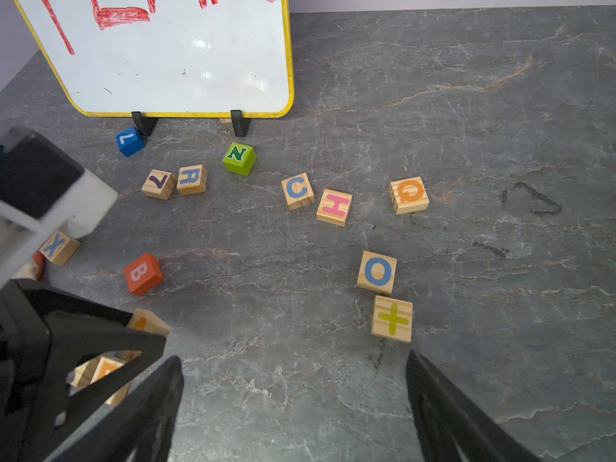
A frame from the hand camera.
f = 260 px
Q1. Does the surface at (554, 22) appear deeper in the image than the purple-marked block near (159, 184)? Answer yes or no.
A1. yes

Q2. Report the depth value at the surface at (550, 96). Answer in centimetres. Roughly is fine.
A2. 31 centimetres

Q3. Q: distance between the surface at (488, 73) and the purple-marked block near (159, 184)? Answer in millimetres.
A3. 427 millimetres

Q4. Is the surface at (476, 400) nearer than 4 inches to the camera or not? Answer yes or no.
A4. no

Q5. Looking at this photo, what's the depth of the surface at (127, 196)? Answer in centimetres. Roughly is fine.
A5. 32 centimetres

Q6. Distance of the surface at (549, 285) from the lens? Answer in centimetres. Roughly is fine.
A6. 23 centimetres

